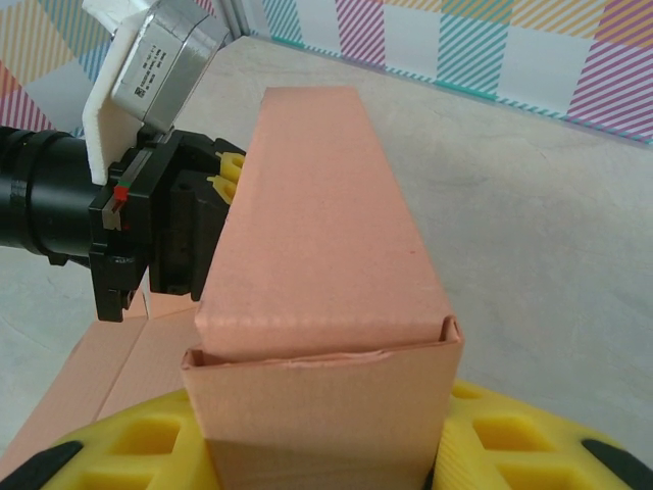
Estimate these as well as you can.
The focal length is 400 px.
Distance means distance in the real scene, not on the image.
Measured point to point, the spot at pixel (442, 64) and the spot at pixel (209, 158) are 44.5 centimeters apart.
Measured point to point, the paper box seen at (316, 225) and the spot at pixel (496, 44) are 50.1 centimeters apart.
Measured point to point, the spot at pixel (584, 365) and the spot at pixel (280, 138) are 29.3 centimeters apart.
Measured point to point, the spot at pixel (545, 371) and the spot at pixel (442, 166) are 23.2 centimeters apart.
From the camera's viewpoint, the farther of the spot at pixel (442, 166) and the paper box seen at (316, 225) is the spot at pixel (442, 166).
